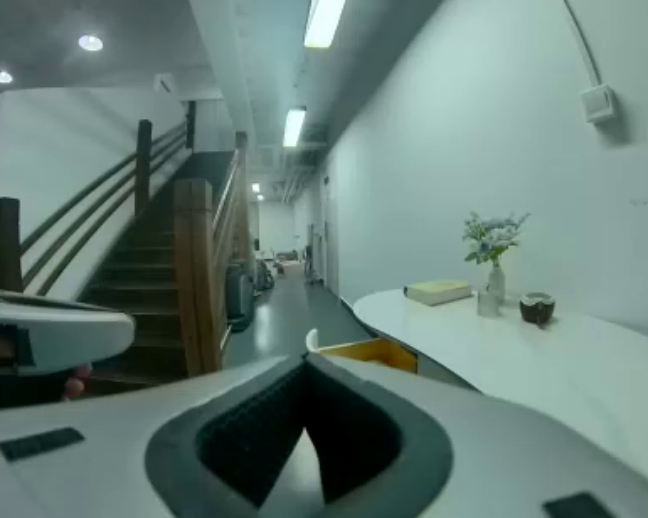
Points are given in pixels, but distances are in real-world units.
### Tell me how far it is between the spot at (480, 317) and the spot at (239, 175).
It comes to 9.4 feet.

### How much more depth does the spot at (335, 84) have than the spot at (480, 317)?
5.4 feet more distance.

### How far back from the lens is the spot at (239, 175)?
Roughly 9.3 feet from the viewpoint.

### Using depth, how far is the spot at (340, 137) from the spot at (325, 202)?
4.0 feet or so.

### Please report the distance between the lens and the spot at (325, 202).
Somewhere near 12.8 feet.

